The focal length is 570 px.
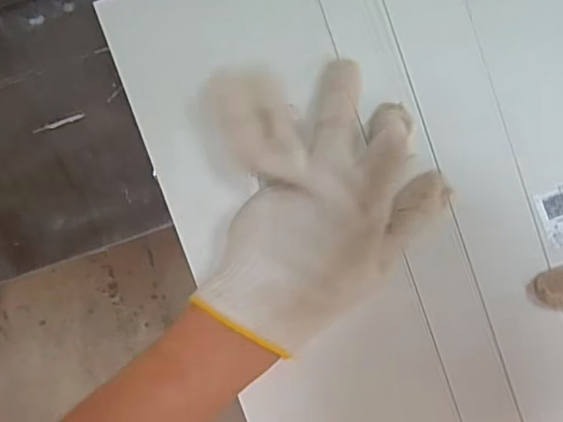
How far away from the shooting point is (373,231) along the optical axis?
0.332 meters

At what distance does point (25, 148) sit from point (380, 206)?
0.843ft

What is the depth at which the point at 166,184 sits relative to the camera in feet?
1.280

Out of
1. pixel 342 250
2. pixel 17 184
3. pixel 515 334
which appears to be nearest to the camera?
pixel 342 250

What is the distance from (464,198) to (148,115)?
0.712 ft

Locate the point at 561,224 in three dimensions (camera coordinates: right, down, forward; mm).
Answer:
(184, 9, 374)

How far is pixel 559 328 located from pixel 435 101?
0.173 m

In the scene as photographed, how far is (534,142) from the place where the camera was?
0.376 meters

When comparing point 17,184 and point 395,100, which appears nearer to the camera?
point 395,100

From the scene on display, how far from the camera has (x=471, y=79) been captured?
1.236 ft

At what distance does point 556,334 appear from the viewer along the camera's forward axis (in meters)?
0.375

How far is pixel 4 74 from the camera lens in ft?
1.371

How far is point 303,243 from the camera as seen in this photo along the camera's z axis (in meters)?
0.324

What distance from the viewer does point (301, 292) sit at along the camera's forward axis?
33.0 cm

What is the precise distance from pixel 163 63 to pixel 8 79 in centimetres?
11.8

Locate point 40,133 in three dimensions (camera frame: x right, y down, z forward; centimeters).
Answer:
(-17.0, -5.3, 41.6)

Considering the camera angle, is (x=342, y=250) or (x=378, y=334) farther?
(x=378, y=334)

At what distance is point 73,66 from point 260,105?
15.1 centimetres

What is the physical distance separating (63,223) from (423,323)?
264mm

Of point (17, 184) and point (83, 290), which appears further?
point (83, 290)

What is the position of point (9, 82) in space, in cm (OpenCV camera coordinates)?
(-19.1, -8.9, 41.7)

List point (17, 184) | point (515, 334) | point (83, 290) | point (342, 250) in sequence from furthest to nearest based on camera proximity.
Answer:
1. point (83, 290)
2. point (17, 184)
3. point (515, 334)
4. point (342, 250)

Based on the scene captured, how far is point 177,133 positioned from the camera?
390 millimetres
